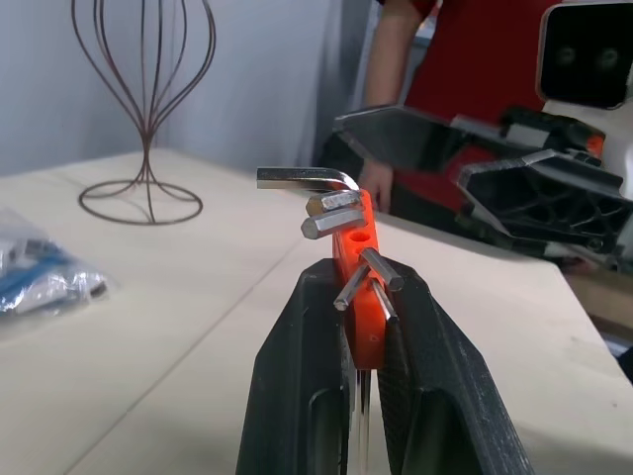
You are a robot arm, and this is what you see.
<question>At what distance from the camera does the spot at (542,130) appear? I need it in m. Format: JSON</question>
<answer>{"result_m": 0.15}</answer>
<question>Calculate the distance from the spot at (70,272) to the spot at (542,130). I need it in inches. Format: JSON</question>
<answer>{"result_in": 13}</answer>
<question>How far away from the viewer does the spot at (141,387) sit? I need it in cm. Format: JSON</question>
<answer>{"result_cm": 26}</answer>
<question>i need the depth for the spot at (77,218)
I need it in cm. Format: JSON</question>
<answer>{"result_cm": 45}</answer>
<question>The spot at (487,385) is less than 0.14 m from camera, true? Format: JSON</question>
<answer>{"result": true}</answer>
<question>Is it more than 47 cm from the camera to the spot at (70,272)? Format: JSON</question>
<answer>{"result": false}</answer>
